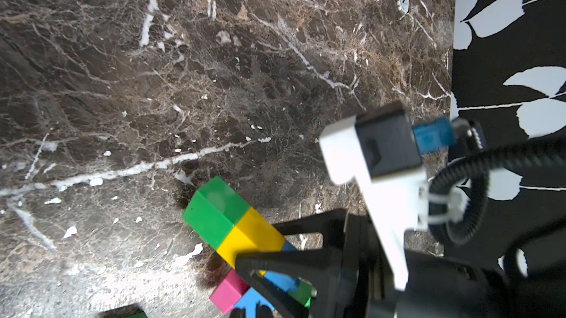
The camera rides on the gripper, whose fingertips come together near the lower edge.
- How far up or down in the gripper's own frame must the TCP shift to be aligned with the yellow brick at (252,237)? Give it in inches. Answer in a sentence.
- Go 1.3 inches down.
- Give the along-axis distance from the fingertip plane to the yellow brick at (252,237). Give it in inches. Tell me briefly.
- 3.1 inches forward.
